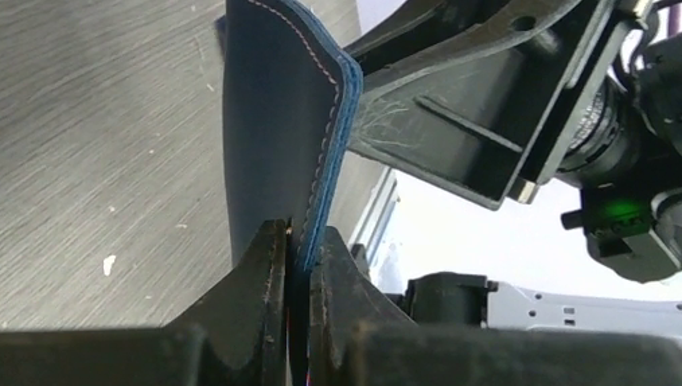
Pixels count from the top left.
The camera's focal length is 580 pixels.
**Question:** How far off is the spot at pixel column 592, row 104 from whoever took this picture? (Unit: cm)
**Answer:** 24.4 centimeters

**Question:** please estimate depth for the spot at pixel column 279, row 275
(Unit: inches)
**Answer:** 4.1 inches

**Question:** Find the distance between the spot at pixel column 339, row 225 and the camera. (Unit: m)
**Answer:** 0.614 meters

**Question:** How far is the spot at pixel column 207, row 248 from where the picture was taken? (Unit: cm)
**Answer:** 37.0 centimeters

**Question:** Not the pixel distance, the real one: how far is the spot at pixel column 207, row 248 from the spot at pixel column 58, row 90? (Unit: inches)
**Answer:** 5.9 inches

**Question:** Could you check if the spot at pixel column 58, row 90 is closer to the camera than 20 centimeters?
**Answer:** no

